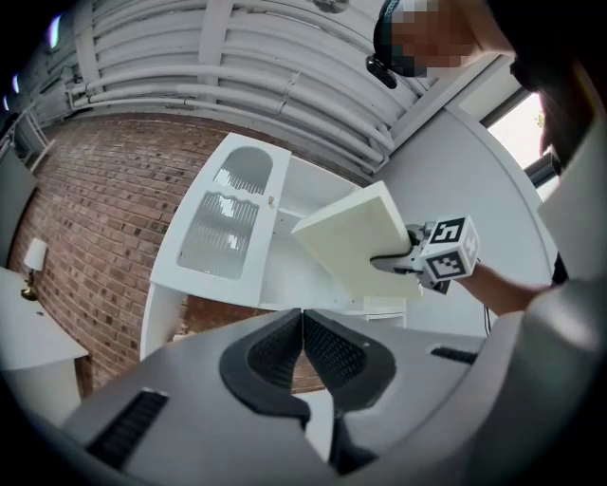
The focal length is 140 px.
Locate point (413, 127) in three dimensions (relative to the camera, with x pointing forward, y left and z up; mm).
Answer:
(966, -1077, 1112)

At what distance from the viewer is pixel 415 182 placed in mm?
1027

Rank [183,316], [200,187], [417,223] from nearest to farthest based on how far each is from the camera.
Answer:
[200,187], [183,316], [417,223]

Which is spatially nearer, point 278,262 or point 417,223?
point 278,262

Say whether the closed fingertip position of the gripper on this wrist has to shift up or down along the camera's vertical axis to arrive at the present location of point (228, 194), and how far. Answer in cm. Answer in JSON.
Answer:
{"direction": "up", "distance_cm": 20.4}

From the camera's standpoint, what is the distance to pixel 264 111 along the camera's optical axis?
2.957 ft

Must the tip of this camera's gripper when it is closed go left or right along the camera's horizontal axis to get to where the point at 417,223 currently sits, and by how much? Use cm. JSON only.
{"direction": "right", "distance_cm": 90.0}

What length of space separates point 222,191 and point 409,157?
1.64 metres

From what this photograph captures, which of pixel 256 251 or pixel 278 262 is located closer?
pixel 256 251

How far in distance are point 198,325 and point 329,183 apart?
0.94 meters

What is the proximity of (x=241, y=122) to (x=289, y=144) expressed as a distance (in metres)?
0.49

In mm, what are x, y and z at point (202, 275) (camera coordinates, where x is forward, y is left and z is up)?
(317, 259, -89)

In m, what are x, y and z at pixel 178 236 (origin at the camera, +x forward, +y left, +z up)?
(0.318, 0.342, 0.012)

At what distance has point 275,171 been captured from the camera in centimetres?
51.8

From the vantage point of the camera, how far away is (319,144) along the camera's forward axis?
4.042 ft

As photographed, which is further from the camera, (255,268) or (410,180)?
(410,180)

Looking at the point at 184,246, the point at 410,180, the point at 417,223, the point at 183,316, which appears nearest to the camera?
the point at 184,246

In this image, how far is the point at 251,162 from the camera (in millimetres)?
498

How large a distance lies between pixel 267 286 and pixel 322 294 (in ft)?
0.93

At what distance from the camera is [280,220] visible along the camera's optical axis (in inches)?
21.28

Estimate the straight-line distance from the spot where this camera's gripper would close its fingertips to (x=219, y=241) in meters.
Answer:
0.36

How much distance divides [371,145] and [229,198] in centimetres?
163.0

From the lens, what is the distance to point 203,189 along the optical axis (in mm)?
385

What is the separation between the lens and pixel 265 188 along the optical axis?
18.64 inches

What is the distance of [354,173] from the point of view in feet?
4.66

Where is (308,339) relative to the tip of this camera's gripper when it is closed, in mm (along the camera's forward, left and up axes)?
(-14, 4, -21)

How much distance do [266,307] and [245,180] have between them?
1.368 ft
